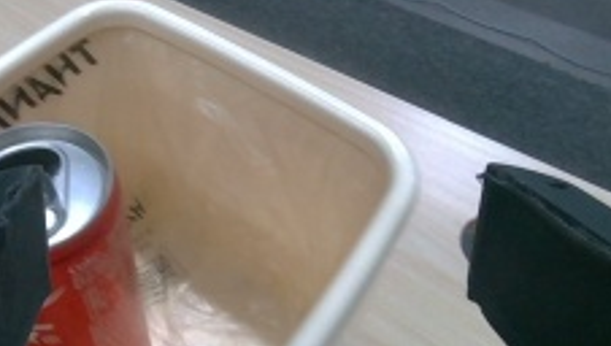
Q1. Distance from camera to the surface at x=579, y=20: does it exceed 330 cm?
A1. no

